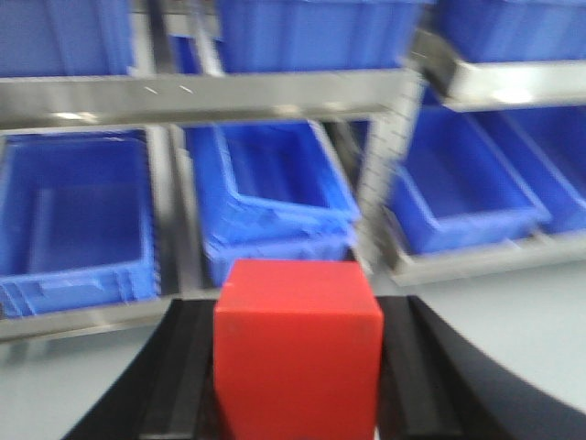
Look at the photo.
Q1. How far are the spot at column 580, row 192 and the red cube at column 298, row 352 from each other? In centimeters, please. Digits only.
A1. 171

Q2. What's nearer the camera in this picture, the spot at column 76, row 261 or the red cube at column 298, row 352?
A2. red cube at column 298, row 352

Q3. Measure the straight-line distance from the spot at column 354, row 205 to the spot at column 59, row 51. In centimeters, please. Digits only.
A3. 66

